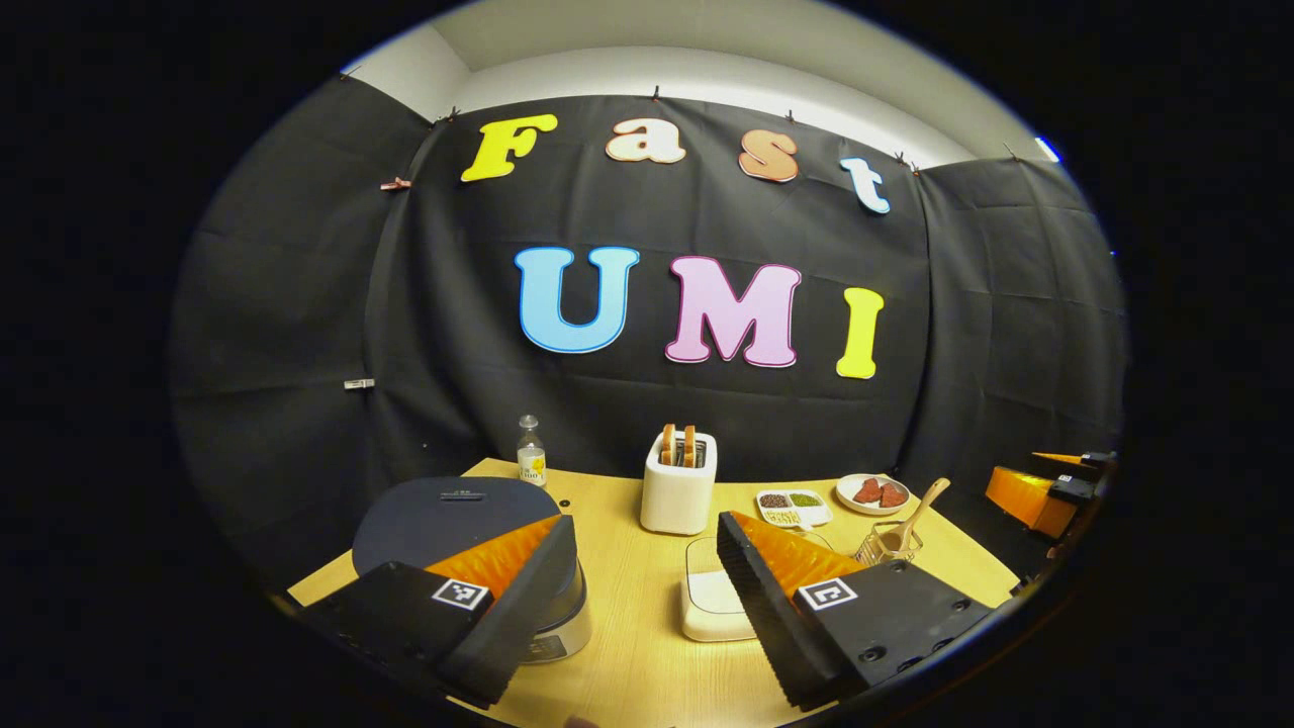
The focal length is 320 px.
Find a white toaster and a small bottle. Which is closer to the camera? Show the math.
White toaster: pixel (678, 485), depth ≈ 50.1 cm
Small bottle: pixel (530, 455), depth ≈ 64.4 cm
Compare the depths: 50.1 < 64.4
Closer to the camera: white toaster
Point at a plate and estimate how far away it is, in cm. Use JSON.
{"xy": [874, 493], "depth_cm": 56.6}
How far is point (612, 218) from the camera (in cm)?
77.2
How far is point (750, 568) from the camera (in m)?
0.088
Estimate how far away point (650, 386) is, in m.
0.801
